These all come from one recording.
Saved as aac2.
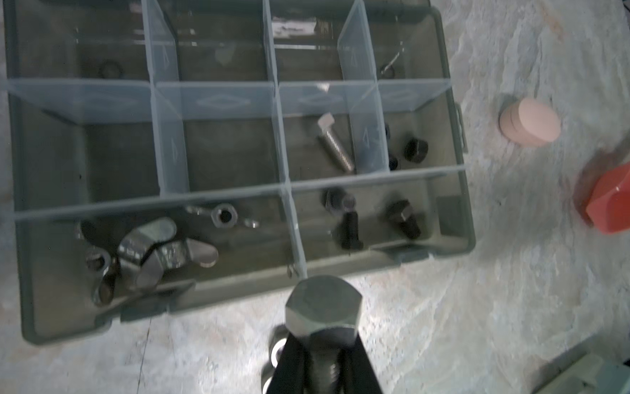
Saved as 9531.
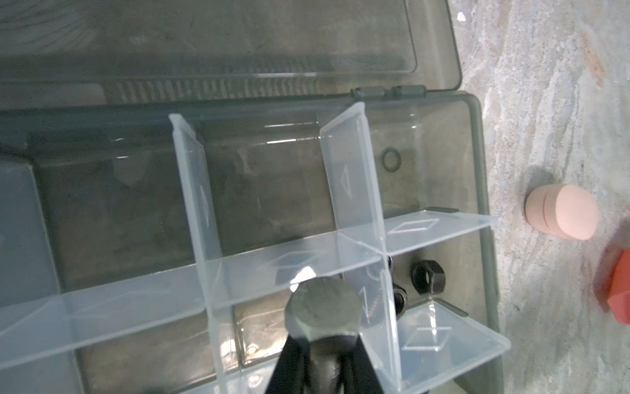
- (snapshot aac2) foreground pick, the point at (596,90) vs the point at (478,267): The point at (478,267)
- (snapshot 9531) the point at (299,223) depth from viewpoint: 15.1 centimetres
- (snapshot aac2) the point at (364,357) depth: 7.4 centimetres
